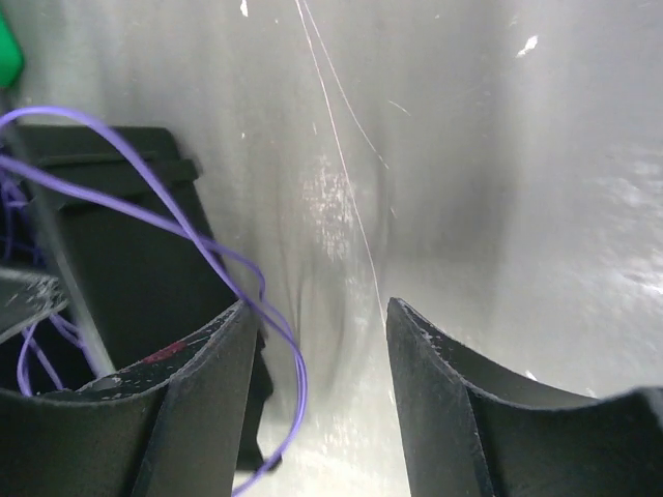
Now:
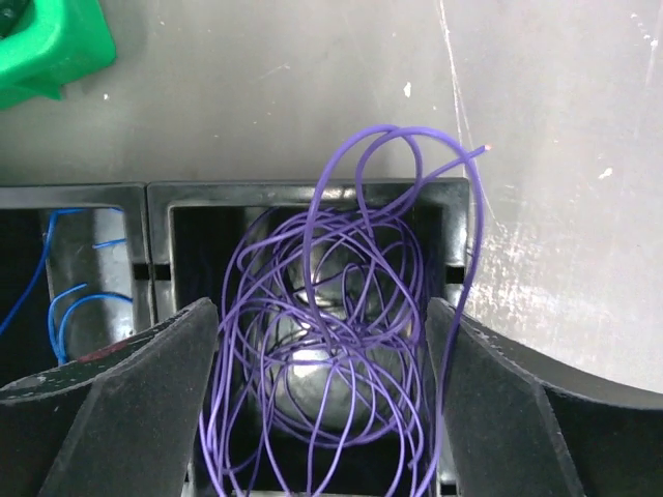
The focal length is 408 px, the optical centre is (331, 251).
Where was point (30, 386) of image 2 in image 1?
on the gripper
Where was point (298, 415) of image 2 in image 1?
hidden
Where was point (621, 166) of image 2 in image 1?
[554, 25]
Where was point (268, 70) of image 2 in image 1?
[124, 34]
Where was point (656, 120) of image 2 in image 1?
out of view
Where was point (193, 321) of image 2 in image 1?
on the gripper
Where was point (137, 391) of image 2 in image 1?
on the gripper
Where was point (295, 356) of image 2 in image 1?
hidden
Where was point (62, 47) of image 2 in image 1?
out of view
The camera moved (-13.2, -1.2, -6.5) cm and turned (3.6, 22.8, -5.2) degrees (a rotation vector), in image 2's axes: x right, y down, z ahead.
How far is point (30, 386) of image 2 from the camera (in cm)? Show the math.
Match in image 1: it moves with the camera, so can't triangulate
Depth by eye: about 7.1 cm
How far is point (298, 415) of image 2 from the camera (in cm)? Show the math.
Match in image 1: hidden, so can't triangulate
Depth by eye: about 24.7 cm
